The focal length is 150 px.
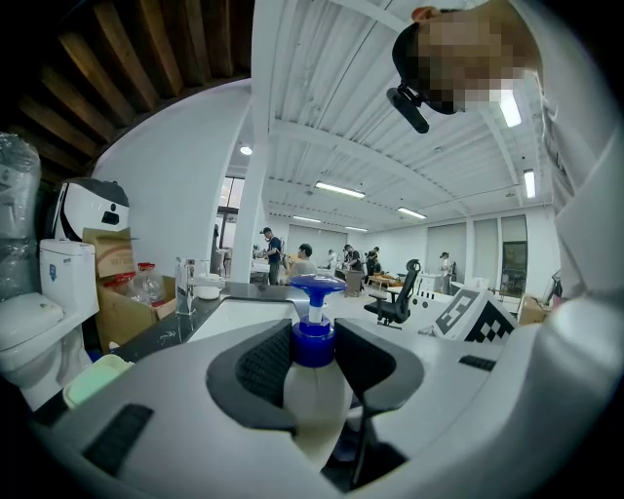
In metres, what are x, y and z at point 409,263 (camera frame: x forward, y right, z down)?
(1.688, 1.248, 0.185)

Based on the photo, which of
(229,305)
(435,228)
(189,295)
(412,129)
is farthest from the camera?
(435,228)

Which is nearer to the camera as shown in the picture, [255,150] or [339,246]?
[255,150]

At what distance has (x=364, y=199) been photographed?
4117 mm

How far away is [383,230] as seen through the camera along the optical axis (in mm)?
4836

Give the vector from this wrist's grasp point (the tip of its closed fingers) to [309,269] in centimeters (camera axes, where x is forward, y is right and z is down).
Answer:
(220.5, -4.2, 26.9)

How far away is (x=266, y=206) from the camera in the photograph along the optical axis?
428.4cm

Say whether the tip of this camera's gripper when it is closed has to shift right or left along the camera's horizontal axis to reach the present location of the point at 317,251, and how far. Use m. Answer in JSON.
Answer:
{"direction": "right", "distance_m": 0.175}

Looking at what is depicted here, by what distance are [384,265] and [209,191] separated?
4.940m

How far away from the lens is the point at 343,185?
11.574ft

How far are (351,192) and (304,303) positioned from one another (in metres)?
3.003

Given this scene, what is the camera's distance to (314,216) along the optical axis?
4.451m

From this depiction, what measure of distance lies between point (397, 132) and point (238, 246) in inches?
108.03

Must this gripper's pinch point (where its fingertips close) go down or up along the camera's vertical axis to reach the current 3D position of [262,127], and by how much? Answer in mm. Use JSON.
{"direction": "up", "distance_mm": 1667}

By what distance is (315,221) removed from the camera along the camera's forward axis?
473.3 cm

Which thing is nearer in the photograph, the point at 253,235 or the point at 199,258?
the point at 199,258

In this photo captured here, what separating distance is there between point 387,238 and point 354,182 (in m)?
2.444

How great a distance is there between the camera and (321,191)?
384.4 centimetres

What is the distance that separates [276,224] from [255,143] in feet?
9.404

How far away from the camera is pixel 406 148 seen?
6.147ft

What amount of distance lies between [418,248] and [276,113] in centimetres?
492.7

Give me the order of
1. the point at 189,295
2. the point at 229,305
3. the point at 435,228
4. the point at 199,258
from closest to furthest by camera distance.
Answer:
the point at 189,295, the point at 229,305, the point at 199,258, the point at 435,228

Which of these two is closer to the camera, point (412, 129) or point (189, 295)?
point (189, 295)

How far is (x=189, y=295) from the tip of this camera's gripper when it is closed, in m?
0.446

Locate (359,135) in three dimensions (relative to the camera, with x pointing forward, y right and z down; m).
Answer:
(1.865, 0.725, -1.732)

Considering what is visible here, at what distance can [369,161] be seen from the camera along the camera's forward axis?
6.902ft

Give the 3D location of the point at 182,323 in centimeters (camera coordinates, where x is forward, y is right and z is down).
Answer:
(29.3, -34.3, 19.7)
